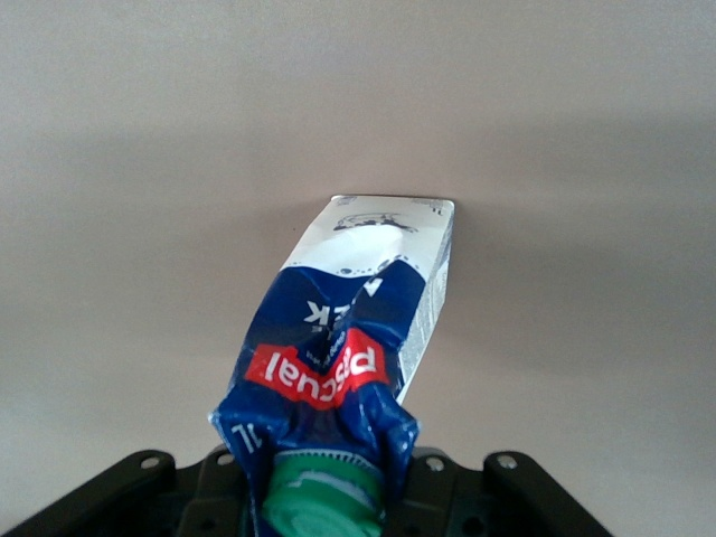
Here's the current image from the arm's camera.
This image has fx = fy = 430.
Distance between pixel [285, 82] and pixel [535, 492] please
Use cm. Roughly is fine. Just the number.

24

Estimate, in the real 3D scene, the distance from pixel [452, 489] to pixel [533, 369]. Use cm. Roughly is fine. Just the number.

23

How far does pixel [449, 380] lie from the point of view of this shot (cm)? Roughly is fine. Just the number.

33

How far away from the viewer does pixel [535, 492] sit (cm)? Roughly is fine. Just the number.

10

